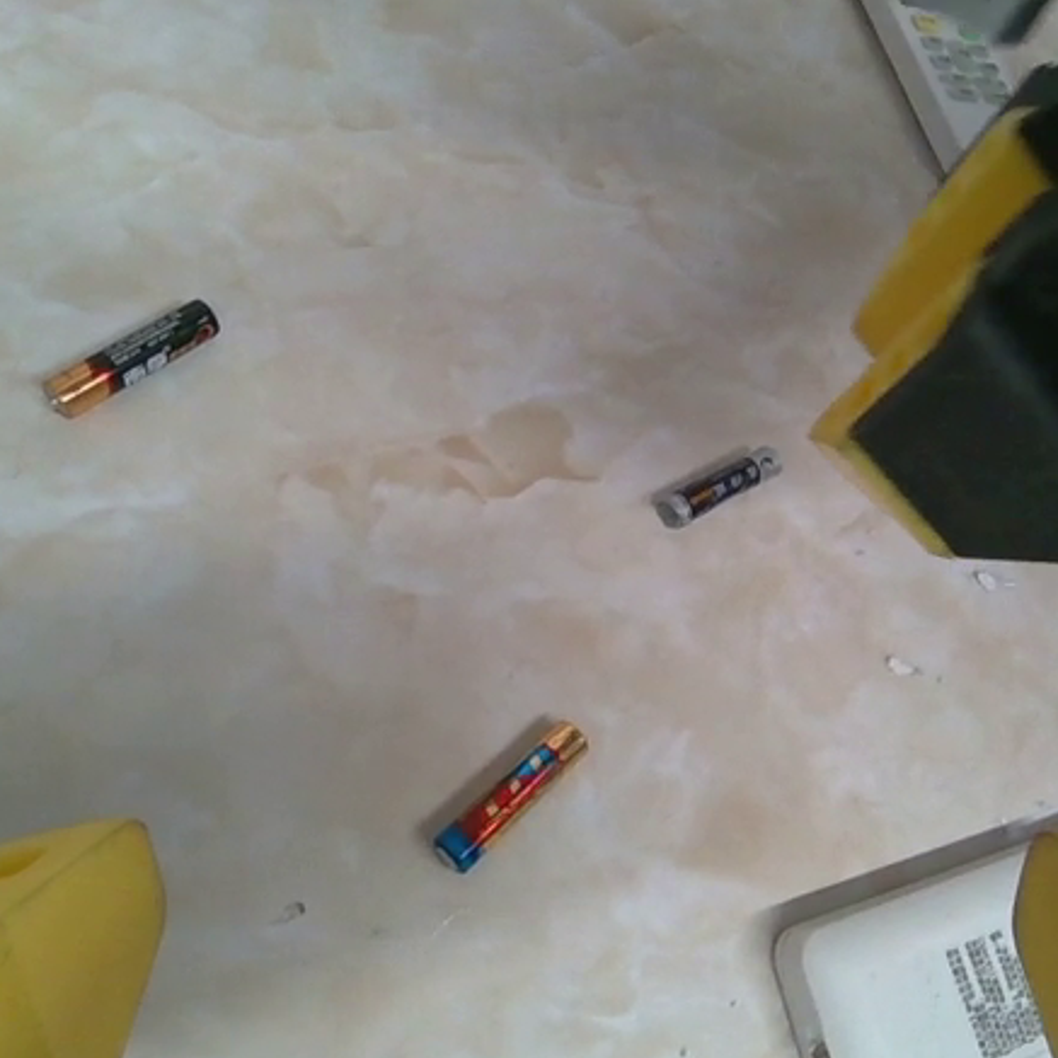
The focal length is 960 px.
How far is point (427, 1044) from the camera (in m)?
0.197
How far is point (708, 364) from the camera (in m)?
0.302
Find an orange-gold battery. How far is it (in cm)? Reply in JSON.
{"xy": [180, 330], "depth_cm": 23.4}
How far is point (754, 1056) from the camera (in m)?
0.219
